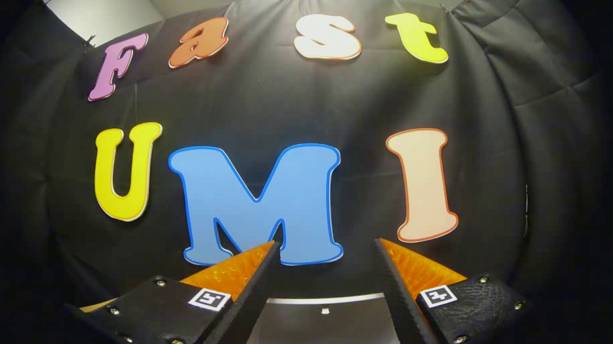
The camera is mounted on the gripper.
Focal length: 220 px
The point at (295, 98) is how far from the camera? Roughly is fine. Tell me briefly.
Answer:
The camera is 46 cm from the point at (295, 98).
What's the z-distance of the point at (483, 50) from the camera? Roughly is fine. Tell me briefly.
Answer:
The point at (483, 50) sits about 46 cm away.
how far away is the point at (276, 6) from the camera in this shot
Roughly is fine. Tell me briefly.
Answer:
The camera is 52 cm from the point at (276, 6).
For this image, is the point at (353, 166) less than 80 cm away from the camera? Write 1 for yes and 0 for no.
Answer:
1
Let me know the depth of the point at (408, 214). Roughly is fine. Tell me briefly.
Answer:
Around 43 cm.
